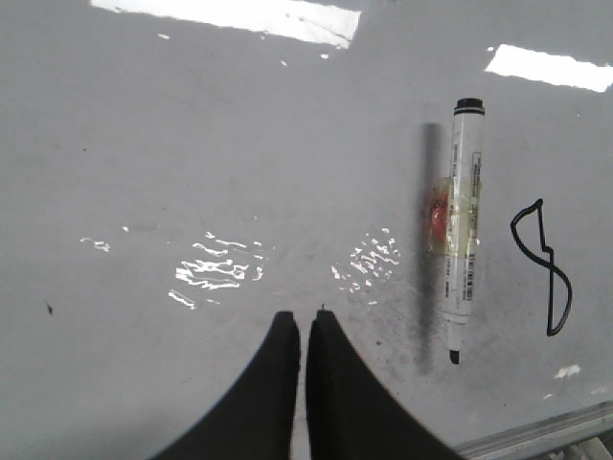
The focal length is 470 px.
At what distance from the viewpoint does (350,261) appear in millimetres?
241

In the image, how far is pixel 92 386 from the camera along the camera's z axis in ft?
0.599

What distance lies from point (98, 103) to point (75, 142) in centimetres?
1.8

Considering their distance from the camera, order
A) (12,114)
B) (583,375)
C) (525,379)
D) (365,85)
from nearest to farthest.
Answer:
(12,114) < (365,85) < (525,379) < (583,375)

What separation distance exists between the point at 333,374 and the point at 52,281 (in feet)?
0.445

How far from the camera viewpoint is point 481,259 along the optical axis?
28.6cm

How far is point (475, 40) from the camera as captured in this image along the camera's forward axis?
28.6 cm

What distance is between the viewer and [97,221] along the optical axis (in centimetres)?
18.4

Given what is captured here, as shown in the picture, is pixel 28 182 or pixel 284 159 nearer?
pixel 28 182

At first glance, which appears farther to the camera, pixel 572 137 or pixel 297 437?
pixel 572 137

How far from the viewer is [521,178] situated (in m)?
0.304

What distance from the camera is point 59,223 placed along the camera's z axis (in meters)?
0.178

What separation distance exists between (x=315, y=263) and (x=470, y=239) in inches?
3.54

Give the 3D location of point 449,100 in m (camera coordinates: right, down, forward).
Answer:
(0.083, -0.064, 0.275)

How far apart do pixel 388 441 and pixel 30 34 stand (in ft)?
0.599

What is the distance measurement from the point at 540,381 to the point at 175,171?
268 mm

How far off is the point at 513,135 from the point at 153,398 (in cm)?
25.3

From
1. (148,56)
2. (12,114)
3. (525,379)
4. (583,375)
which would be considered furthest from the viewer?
(583,375)

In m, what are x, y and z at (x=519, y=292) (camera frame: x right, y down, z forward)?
(0.135, 0.052, 0.302)

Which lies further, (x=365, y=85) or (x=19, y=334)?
(x=365, y=85)

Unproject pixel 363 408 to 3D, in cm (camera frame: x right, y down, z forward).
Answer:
(0.9, 3.1, 7.4)

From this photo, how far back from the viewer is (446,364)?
27.2 cm

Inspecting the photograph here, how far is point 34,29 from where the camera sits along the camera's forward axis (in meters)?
0.174
